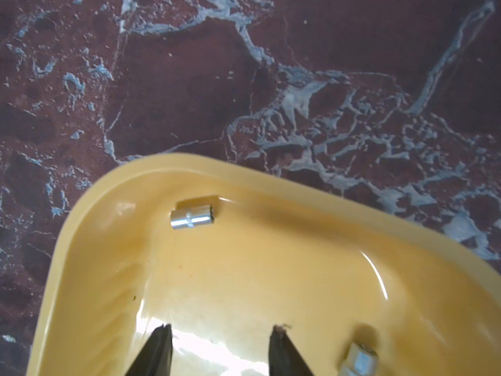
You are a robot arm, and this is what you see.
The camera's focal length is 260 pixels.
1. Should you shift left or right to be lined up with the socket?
Should be right.
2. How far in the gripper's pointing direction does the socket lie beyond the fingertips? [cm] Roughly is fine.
Estimated 2 centimeters.
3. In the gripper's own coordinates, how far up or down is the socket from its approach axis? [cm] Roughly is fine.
Just 5 centimeters down.
